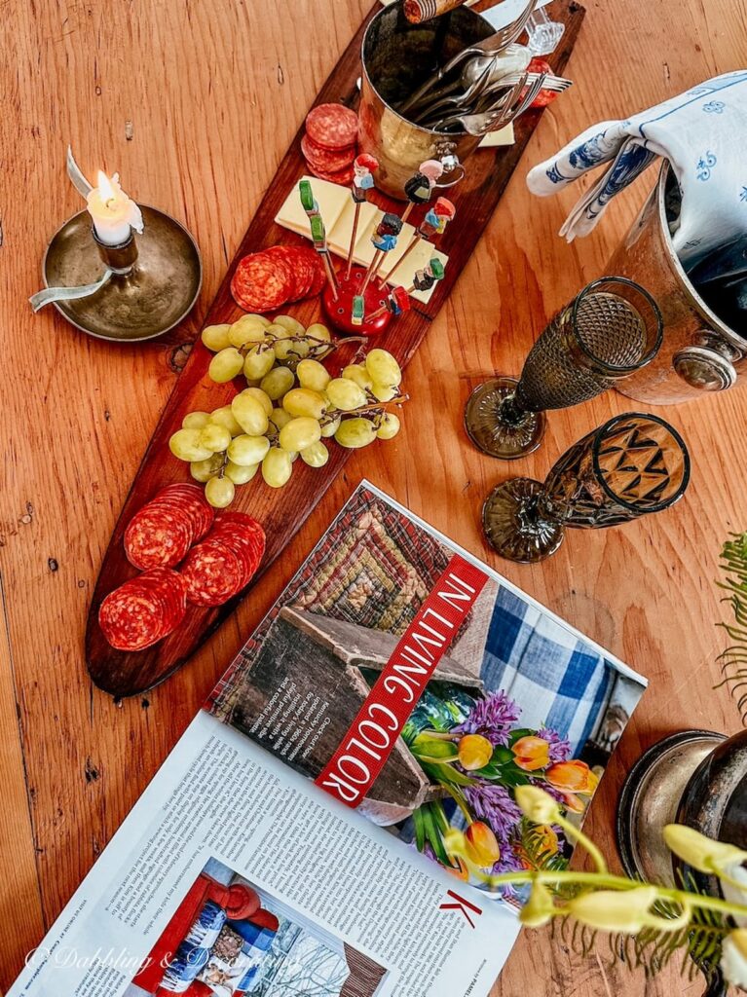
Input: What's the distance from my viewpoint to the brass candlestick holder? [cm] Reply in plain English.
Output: 70.2 centimetres, roughly.
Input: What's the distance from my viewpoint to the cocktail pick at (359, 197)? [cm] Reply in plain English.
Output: 64.6 centimetres, roughly.
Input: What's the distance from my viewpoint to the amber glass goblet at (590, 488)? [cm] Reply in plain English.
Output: 63.7 centimetres, roughly.
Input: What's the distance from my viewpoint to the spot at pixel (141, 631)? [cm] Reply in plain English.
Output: 65.2 centimetres, roughly.
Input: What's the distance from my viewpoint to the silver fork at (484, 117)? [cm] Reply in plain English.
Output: 67.0 centimetres, roughly.
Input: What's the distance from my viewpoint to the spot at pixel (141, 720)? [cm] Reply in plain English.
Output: 68.1 centimetres, roughly.
